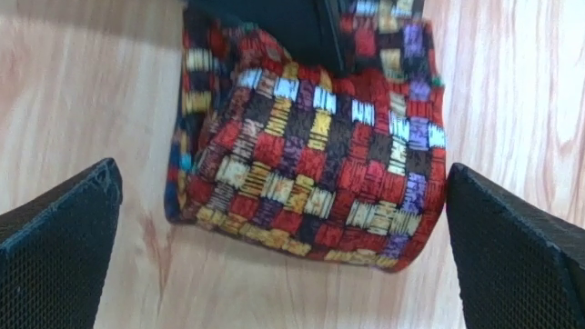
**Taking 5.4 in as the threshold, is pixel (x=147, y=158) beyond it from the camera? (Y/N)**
Y.

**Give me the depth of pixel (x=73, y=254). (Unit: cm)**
12 cm.

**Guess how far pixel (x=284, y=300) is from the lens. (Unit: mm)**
194 mm.

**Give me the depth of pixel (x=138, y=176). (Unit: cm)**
19 cm.

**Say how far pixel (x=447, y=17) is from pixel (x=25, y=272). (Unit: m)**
0.16 m.

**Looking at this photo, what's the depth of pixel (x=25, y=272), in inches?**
4 in.

